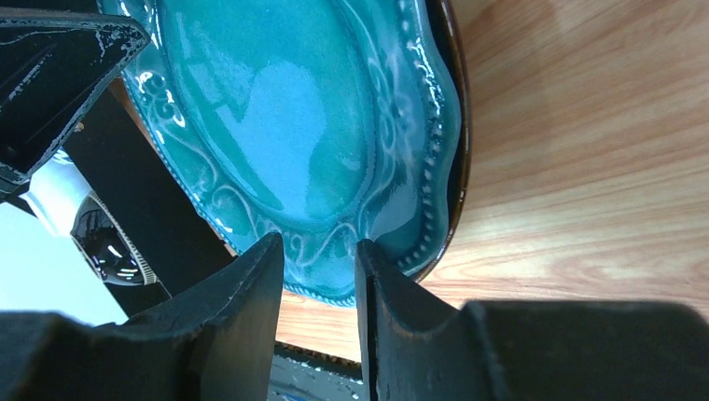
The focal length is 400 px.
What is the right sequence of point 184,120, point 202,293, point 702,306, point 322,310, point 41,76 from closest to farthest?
1. point 202,293
2. point 702,306
3. point 41,76
4. point 184,120
5. point 322,310

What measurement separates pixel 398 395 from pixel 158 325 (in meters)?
0.04

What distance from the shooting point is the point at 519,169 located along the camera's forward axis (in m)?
0.13

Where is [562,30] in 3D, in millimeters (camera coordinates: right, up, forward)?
(54, 45, 106)

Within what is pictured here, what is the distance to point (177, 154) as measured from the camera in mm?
229

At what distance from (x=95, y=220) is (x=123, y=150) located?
0.377ft

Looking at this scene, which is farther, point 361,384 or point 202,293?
point 361,384

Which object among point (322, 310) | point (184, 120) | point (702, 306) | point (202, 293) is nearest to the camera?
point (202, 293)

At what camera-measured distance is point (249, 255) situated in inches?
4.53

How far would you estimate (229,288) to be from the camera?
0.09 m

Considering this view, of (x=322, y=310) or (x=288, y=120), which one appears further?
(x=322, y=310)

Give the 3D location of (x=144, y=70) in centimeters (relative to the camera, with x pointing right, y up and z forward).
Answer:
(-11.5, 7.1, 21.0)

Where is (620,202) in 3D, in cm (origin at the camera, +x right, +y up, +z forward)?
(7.7, -0.1, 11.9)

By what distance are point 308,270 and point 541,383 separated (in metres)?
0.17

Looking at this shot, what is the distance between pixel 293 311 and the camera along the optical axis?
32.4 centimetres

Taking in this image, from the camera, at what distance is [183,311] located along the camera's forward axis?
0.245ft

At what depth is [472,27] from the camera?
120 mm

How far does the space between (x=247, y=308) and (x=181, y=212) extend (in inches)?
8.38

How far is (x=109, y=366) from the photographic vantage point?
0.138 feet

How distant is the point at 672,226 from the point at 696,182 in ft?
0.05

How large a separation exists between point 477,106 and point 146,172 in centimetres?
23.5

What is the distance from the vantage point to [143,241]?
26.0 centimetres

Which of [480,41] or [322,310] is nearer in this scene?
[480,41]
